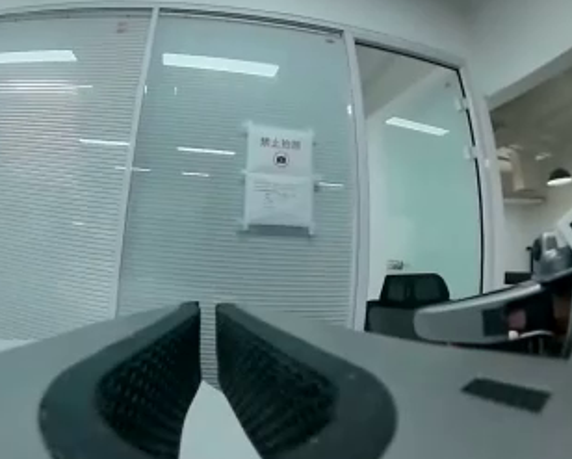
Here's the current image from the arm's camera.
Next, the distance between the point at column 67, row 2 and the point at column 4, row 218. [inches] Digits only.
52.4
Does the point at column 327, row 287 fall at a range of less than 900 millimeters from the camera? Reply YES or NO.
NO.
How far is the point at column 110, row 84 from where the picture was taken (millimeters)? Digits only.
1078
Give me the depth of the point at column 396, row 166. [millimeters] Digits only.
1616
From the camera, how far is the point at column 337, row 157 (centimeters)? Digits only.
142.9
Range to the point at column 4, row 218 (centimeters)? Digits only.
93.3
